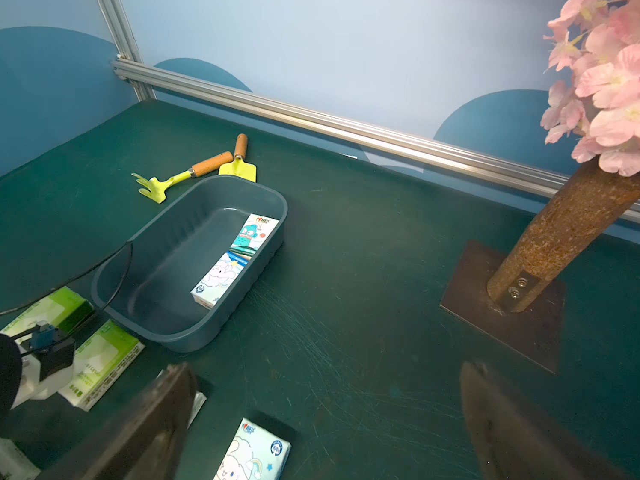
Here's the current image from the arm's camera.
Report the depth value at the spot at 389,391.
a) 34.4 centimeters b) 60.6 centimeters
a) 34.4 centimeters
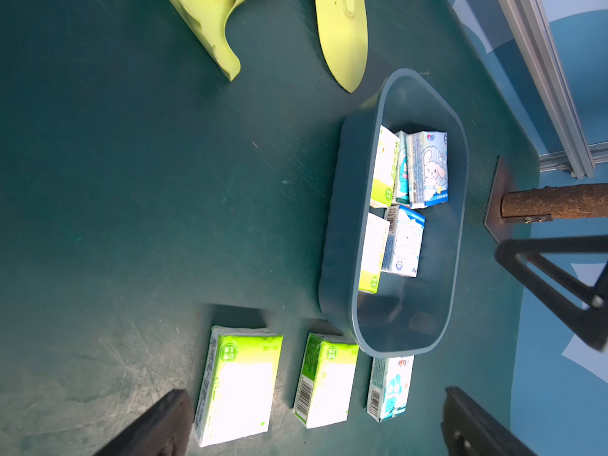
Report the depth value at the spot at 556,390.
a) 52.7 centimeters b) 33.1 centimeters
a) 52.7 centimeters
